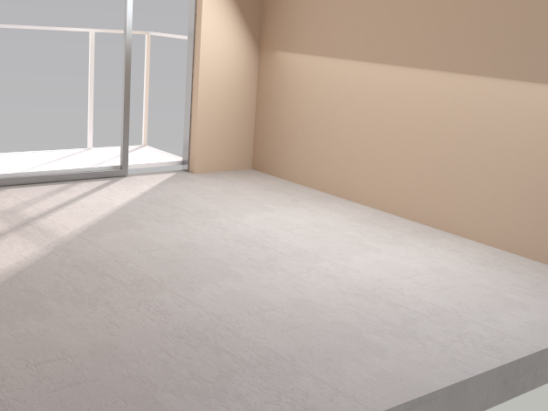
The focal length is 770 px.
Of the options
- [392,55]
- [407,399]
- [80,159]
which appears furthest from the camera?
[80,159]

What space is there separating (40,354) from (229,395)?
0.76m

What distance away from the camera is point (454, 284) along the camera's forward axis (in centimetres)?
402

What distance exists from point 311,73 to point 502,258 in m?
2.17

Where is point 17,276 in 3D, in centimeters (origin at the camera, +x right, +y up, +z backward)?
(-122, -34, -373)

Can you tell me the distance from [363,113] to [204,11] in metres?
1.52

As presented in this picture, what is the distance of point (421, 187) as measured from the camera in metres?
5.16

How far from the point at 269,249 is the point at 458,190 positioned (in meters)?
1.35

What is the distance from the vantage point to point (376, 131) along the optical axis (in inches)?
214

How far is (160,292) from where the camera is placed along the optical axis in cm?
363

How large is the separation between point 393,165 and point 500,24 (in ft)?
4.05

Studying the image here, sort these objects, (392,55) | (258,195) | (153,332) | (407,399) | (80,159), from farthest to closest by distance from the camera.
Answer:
(80,159) → (258,195) → (392,55) → (153,332) → (407,399)

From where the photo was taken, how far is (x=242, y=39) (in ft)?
20.5

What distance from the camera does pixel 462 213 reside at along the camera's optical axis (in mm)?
4902

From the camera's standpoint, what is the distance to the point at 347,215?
17.3ft

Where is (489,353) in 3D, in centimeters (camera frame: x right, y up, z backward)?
(89, -61, -320)

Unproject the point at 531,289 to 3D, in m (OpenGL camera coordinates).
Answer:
(1.34, -0.44, -4.02)

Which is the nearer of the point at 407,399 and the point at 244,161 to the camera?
the point at 407,399

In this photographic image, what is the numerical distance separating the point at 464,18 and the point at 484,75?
0.39m

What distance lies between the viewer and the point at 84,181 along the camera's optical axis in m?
5.76

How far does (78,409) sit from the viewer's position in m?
2.56

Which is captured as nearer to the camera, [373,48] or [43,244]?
[43,244]

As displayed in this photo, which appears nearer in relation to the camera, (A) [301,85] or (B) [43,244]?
(B) [43,244]
